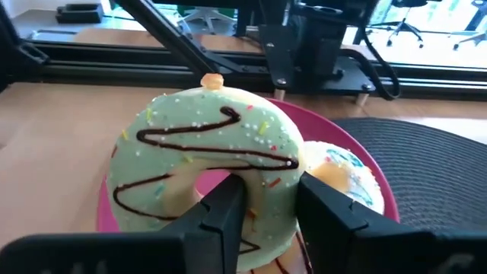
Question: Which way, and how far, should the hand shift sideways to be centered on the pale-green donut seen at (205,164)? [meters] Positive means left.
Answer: 0.026

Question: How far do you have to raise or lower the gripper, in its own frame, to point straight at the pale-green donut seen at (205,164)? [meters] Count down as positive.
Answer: -0.013

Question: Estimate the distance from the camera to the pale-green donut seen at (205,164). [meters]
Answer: 0.094

